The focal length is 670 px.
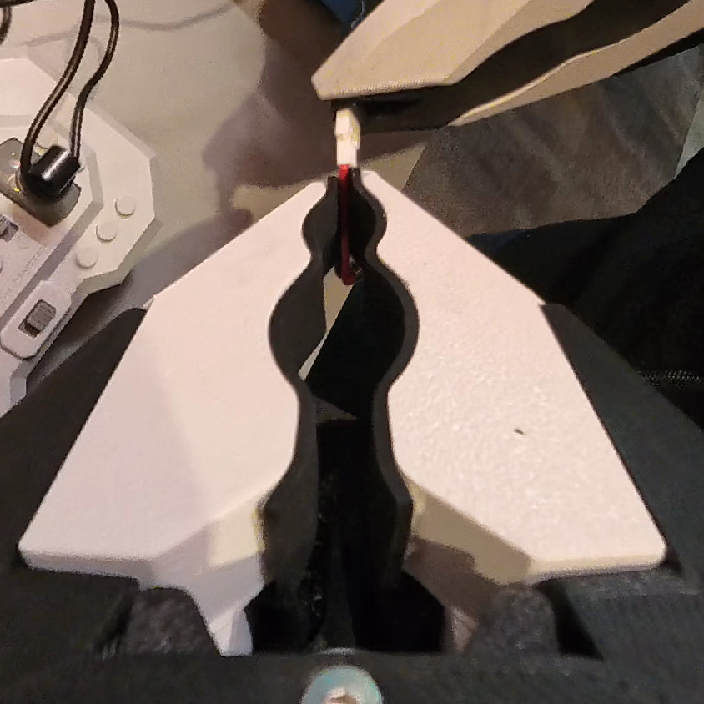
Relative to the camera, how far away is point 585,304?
0.329 metres

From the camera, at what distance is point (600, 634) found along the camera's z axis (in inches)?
2.47

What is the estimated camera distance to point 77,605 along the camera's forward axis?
0.064 m

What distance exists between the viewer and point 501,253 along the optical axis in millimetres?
421

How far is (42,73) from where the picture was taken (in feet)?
0.494

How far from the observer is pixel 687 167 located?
1.154ft

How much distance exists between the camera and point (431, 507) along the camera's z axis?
0.236 feet

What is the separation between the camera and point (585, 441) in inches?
3.05
